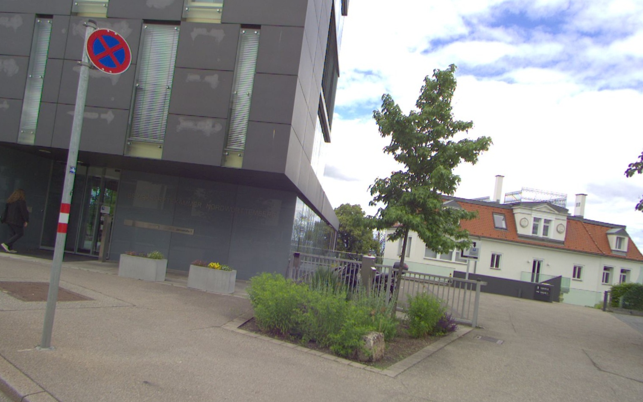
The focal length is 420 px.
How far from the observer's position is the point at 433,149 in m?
9.15

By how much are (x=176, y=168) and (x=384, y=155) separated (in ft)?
17.4

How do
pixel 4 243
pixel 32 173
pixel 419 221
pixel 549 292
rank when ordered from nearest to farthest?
pixel 419 221 < pixel 4 243 < pixel 32 173 < pixel 549 292

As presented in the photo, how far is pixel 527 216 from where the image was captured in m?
36.6

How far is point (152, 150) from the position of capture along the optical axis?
401 inches

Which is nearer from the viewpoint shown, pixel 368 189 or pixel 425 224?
pixel 425 224

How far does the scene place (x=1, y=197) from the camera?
1189cm

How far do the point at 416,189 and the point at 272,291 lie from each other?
4.12 meters

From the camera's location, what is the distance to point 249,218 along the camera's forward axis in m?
12.9

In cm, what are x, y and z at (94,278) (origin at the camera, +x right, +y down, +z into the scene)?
(-483, 159, 886)

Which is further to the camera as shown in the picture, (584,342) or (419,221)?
(584,342)

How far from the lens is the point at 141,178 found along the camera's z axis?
13.2m

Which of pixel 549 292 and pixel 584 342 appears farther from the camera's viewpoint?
pixel 549 292

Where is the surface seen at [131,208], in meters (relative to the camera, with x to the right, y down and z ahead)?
(-5.91, 0.23, 13.11)

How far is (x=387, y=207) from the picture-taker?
349 inches

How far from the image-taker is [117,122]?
10.2 m

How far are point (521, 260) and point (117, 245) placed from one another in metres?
33.2

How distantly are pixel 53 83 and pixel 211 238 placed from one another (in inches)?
219

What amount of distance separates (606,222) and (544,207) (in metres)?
7.81

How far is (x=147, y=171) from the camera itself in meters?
13.0

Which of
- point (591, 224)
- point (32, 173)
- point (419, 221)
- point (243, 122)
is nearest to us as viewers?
point (419, 221)

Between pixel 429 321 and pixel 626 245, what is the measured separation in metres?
40.3

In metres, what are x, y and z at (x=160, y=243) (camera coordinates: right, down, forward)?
(-4.99, 1.28, 12.99)
